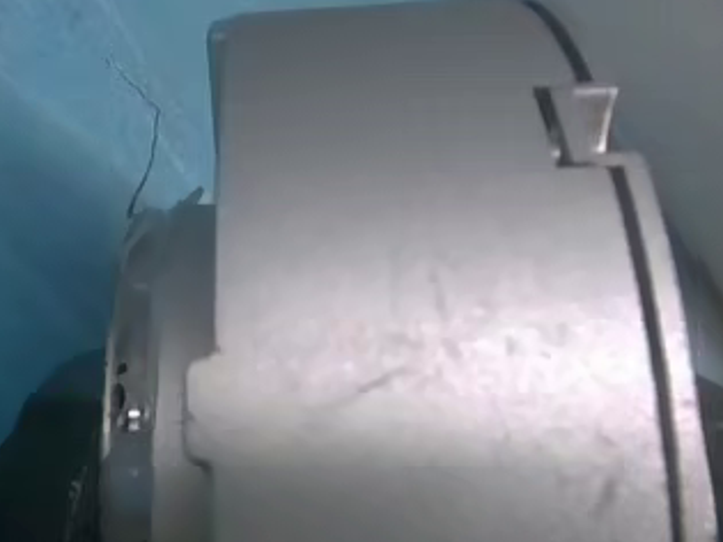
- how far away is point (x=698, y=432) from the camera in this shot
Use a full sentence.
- In camera coordinates, point (x=698, y=432) has a depth of 64 millimetres.
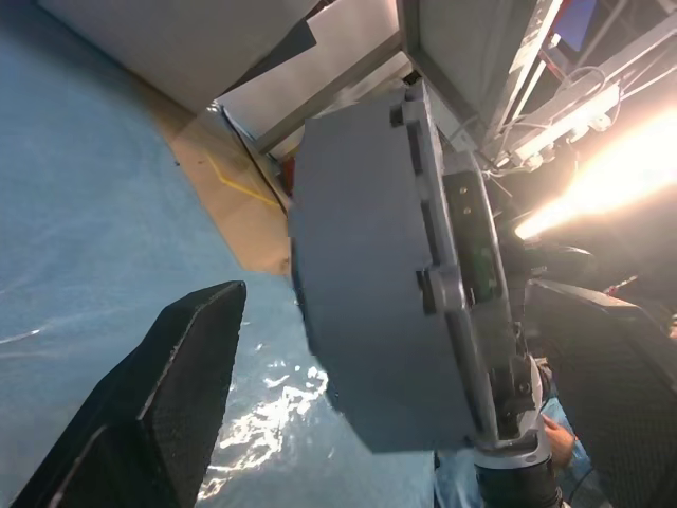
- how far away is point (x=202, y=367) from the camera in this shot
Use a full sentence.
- In camera coordinates, point (x=202, y=367) has a depth of 78 millimetres.
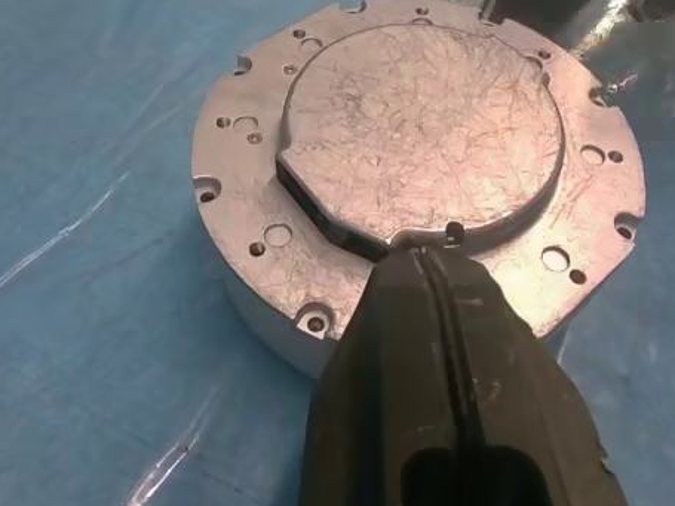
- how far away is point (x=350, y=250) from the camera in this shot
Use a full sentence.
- In camera coordinates, point (x=350, y=250) has a depth of 108 millimetres.
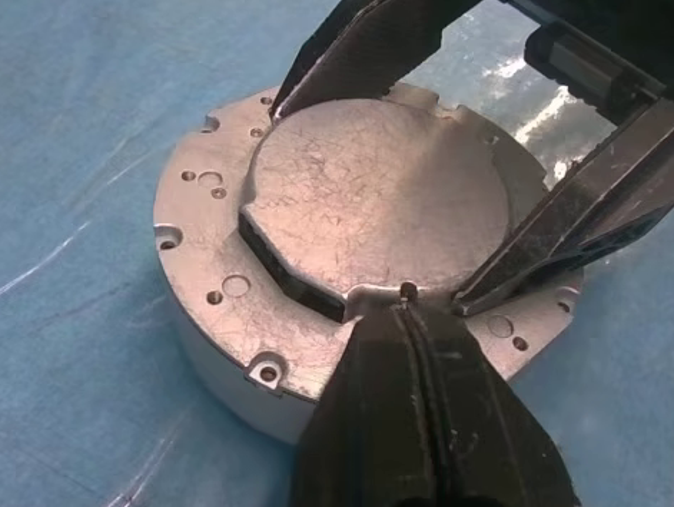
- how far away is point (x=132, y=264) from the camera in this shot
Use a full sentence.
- In camera coordinates, point (x=132, y=264) has a depth of 149 millimetres.
